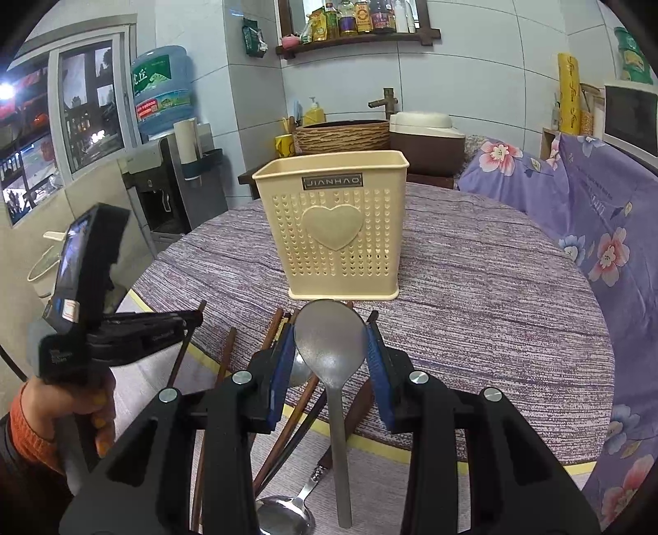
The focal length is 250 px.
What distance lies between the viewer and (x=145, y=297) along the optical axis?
33.7 cm

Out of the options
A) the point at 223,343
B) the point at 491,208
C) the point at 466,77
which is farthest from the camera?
the point at 466,77

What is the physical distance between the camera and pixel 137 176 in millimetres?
815

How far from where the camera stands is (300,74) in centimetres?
99.5

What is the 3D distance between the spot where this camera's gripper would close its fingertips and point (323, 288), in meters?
0.162

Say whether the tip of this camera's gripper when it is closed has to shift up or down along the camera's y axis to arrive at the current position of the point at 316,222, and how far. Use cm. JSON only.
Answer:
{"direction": "up", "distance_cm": 7.7}

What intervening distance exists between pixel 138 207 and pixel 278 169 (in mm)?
1086

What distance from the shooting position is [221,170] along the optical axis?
1.012 metres

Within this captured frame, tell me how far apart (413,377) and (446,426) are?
2.4cm

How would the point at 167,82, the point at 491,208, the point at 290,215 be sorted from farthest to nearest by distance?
1. the point at 167,82
2. the point at 491,208
3. the point at 290,215

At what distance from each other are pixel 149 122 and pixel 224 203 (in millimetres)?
537

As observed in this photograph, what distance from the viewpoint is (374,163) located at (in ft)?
0.842

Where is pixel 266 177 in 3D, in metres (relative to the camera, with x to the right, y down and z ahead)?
(-0.056, -0.078, 0.212)

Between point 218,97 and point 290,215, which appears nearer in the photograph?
point 290,215

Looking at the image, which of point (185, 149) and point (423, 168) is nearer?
point (423, 168)

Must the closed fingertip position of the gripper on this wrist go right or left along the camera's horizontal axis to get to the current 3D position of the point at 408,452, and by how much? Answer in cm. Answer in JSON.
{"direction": "right", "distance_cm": 5.8}

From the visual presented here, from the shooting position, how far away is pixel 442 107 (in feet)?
2.899

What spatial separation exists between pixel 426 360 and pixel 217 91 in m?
1.128

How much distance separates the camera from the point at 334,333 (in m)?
0.111

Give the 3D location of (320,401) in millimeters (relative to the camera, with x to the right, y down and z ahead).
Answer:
(-8, 115, 192)

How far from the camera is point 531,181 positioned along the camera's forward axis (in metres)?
0.521

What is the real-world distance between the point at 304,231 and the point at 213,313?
165mm

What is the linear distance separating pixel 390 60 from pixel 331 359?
4.027ft

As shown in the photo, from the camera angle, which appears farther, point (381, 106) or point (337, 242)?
point (381, 106)

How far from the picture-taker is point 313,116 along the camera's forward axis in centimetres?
105.5

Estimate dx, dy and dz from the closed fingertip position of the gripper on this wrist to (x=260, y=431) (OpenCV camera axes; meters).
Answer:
(-0.022, 0.014, -0.067)

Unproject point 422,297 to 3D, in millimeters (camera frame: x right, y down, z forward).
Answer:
(109, 38, 280)
